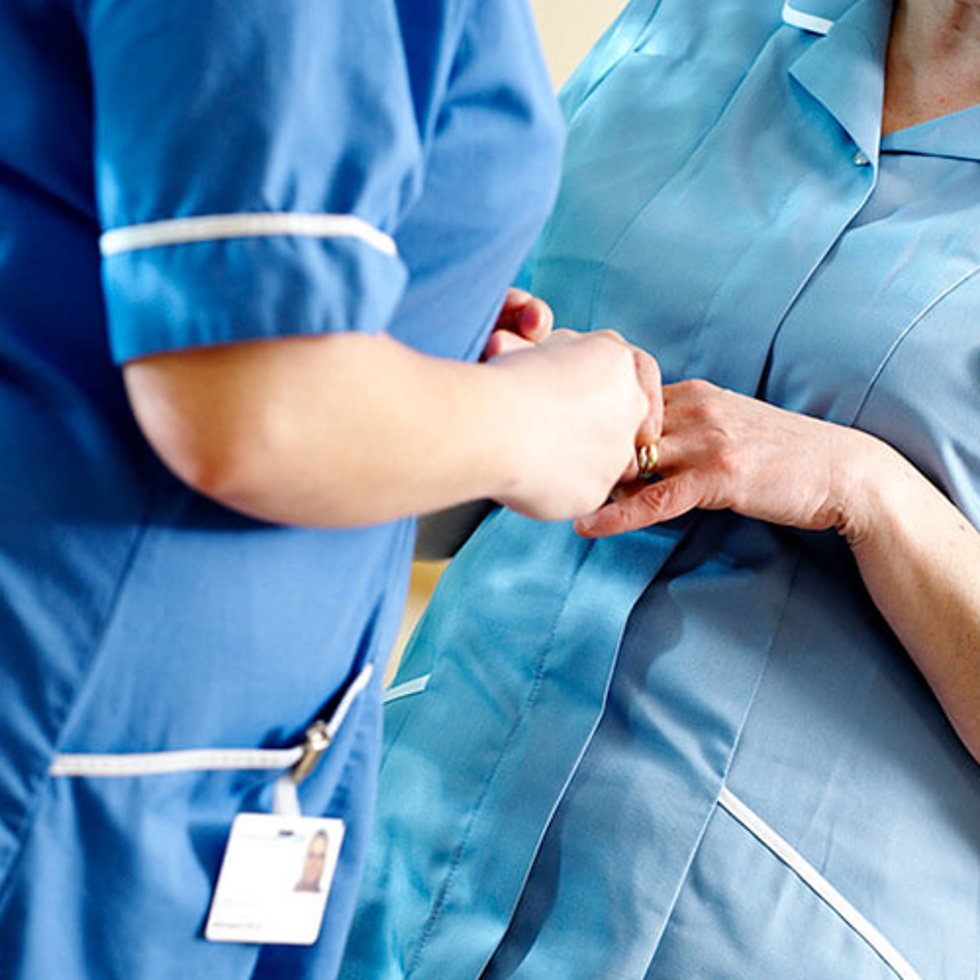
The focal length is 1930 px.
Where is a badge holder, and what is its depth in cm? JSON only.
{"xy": [283, 855], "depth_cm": 105.7}
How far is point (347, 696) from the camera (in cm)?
106.7
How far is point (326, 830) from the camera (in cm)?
108.3
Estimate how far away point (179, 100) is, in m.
0.824
